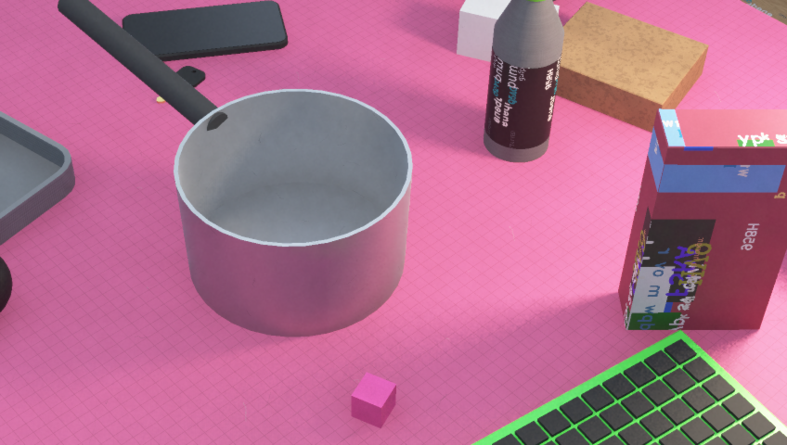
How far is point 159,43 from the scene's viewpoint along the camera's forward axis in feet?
3.802

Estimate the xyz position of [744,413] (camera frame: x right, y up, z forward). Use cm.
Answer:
(23.6, -12.9, 86.1)

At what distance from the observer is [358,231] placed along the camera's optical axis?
0.866 metres

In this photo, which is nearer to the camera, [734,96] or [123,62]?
[123,62]

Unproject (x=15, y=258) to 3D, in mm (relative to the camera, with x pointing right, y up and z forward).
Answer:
(-287, -27, 972)

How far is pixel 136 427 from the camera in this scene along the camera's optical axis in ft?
2.825

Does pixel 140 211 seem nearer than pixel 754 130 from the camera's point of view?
No

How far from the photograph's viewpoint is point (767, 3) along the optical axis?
2867 mm

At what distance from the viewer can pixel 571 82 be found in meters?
1.113

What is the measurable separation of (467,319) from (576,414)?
121 millimetres

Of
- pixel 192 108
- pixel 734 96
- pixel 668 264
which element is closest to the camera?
pixel 668 264

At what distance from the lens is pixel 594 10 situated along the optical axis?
1.169 m

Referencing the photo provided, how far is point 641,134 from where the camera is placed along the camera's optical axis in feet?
3.594

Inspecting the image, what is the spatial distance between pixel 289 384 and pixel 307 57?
1.241 feet

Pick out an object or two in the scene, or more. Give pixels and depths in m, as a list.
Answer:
- pot (279, 196): 1.023 m
- block (373, 400): 0.854 m

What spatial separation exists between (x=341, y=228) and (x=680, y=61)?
34.5cm

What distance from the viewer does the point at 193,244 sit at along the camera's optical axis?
35.69 inches

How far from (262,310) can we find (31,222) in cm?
22.1
